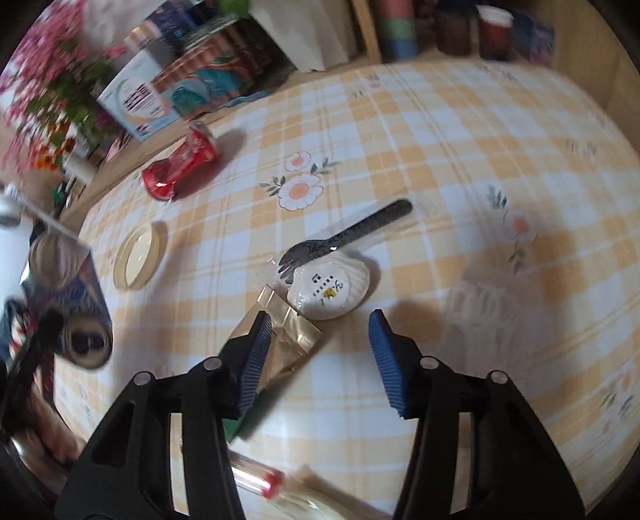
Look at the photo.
<question>Is pixel <373, 164> more than 30 centimetres from where the picture was taken?</question>
<answer>Nope</answer>
<question>What's the camera's distance to pixel <308, 376> in centimeters? Tell me briefly.</question>
<answer>The depth of pixel <308, 376> is 13.9 centimetres.</answer>
<question>How far off is pixel <411, 367> from whoever took this picture in centimeters? Tell me briefly.</question>
<answer>The camera depth at pixel <411, 367> is 7.6 centimetres.</answer>
<question>Please compute the straight-line distance between pixel <338, 101> and pixel <135, 114>. (Unit: centimeters) Tell me briefly.</question>
<answer>The distance of pixel <338, 101> from pixel <135, 114> is about 62.9 centimetres.</answer>
<question>Camera-to-pixel <135, 114> range in centimeters? Tell me briefly.</question>
<answer>The camera's distance to pixel <135, 114> comes out to 46.2 centimetres.</answer>
<question>Pixel <338, 101> and pixel <461, 429>: which is further from the camera? Answer in a sentence.</question>
<answer>Of pixel <338, 101> and pixel <461, 429>, the more remote from the camera is pixel <338, 101>.</answer>
